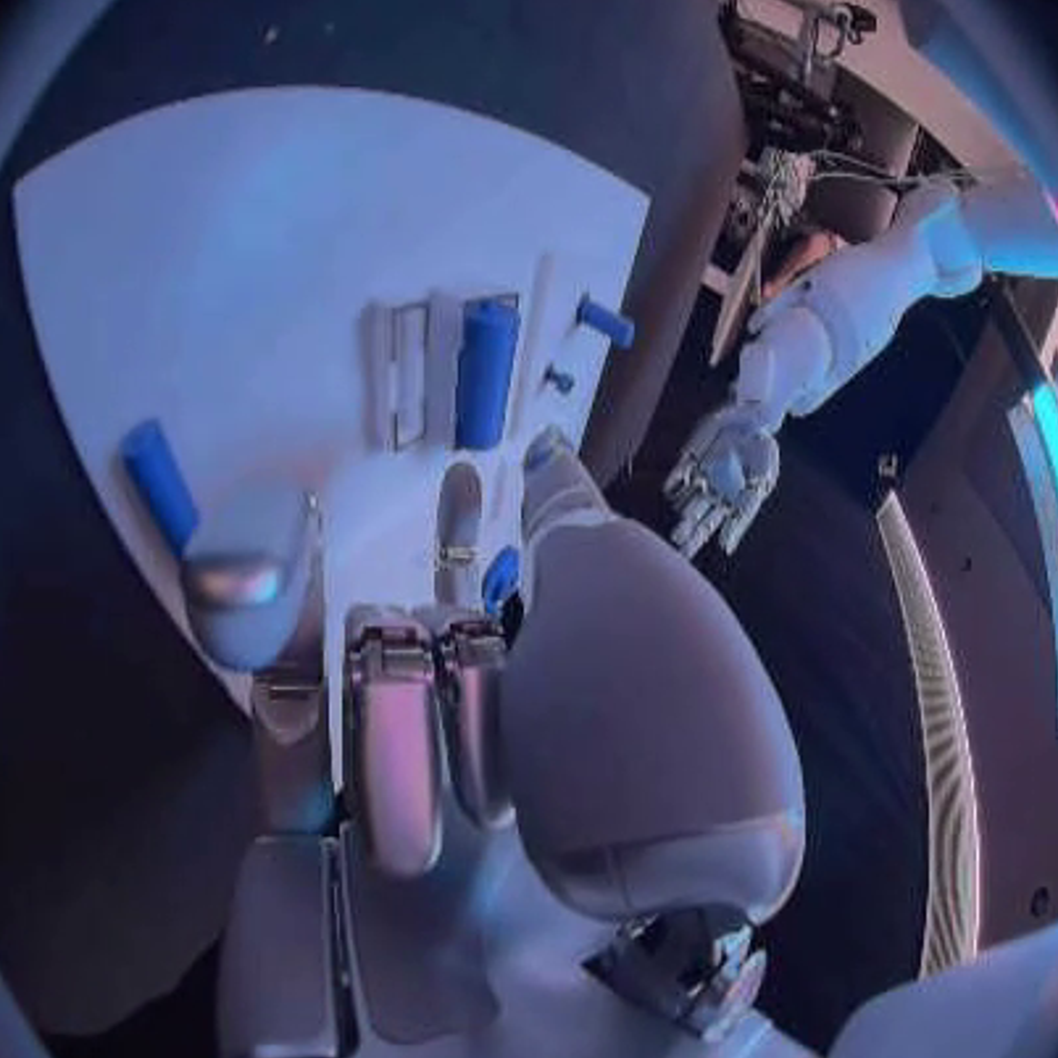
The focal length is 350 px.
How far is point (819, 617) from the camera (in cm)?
114.3
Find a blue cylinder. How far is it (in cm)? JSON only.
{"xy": [485, 369], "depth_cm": 15.8}
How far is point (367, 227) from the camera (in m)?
0.100
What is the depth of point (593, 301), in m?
0.258
